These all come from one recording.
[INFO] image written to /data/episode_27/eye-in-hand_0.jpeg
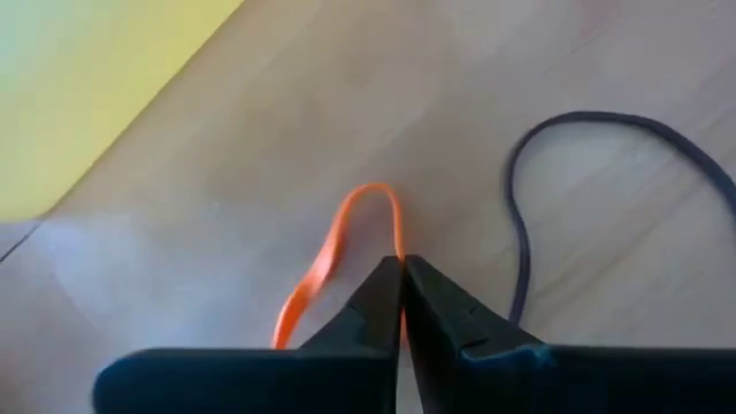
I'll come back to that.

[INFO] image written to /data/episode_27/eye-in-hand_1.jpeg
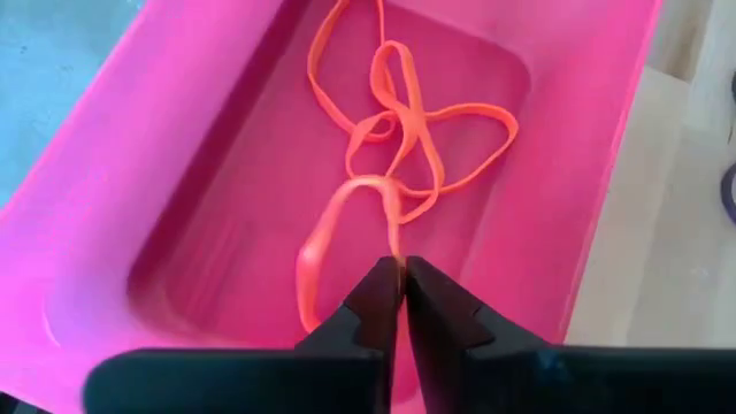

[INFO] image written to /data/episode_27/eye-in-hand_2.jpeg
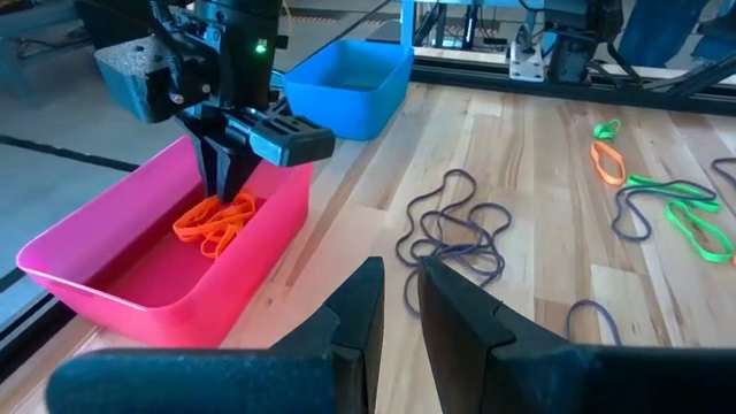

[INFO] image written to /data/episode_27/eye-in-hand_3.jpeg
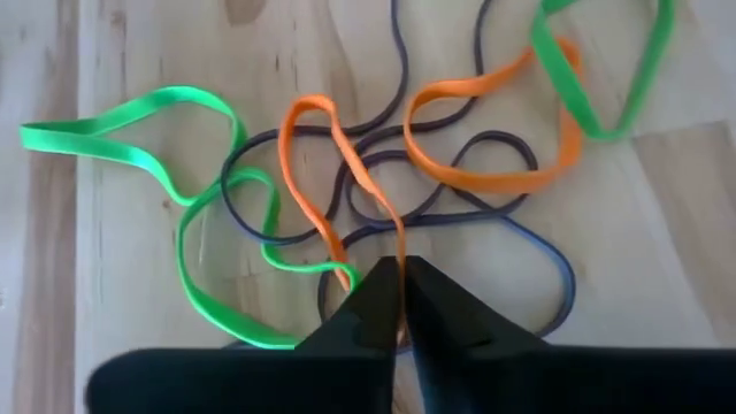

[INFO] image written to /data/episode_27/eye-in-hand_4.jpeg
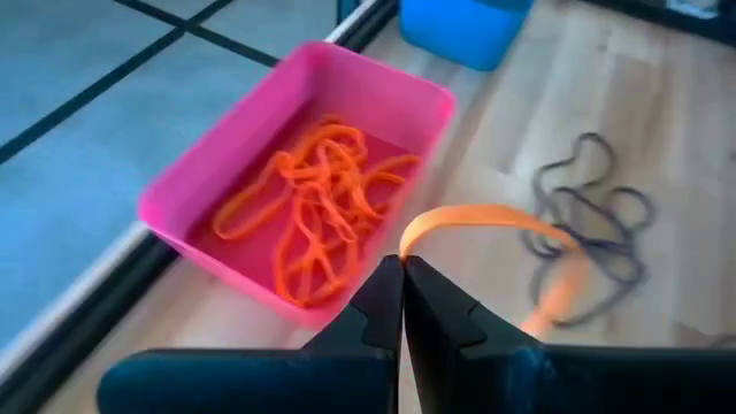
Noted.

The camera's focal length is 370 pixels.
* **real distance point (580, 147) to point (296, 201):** 25.7 cm.
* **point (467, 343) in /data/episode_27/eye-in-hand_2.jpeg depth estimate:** 6.8 cm.
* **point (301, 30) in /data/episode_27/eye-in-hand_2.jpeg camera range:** 388.1 cm.
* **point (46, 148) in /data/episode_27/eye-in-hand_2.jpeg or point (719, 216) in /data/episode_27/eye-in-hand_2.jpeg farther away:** Point (46, 148) in /data/episode_27/eye-in-hand_2.jpeg.
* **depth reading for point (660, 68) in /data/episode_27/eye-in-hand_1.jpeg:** 17.3 cm.
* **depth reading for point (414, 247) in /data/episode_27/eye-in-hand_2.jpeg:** 32.0 cm.
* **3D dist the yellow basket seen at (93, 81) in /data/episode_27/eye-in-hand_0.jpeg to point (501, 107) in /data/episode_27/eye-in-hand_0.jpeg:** 11.2 cm.
